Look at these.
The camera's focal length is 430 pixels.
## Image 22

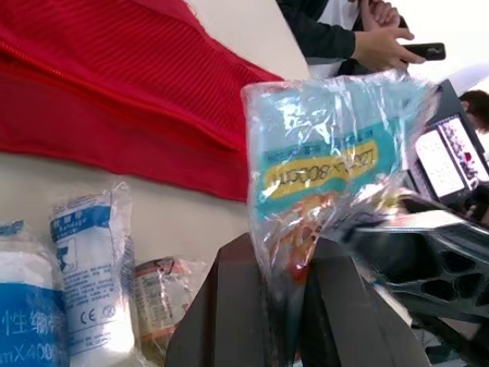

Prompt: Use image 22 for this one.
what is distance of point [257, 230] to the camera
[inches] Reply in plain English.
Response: I'd say 3.0 inches.

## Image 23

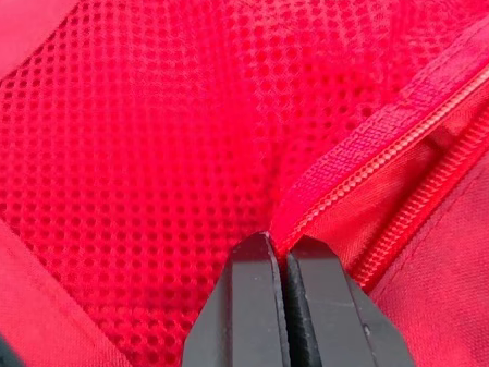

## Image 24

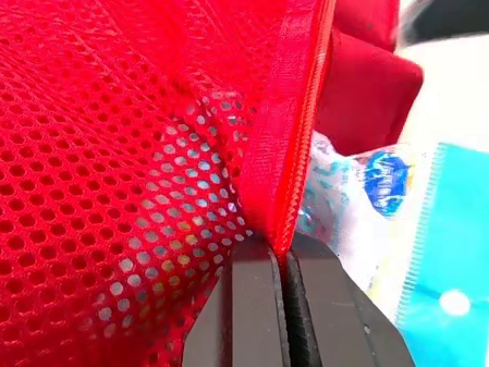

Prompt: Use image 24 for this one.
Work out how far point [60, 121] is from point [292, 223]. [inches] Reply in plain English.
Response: ~2.5 inches

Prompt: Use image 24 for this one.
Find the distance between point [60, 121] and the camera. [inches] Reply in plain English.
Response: It's roughly 4.2 inches from the lens.

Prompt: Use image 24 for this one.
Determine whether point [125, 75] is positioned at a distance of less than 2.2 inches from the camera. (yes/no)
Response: no

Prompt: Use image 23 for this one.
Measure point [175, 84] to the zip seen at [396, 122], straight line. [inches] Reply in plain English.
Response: Close to 2.6 inches.

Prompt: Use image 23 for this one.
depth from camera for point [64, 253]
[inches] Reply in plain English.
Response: 4.3 inches.

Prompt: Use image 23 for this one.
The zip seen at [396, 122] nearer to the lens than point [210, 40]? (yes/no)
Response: yes

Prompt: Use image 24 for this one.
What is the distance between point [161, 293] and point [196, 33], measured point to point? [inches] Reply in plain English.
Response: Estimated: 3.1 inches.

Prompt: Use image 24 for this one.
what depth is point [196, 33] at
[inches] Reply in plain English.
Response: 5.1 inches from the camera.

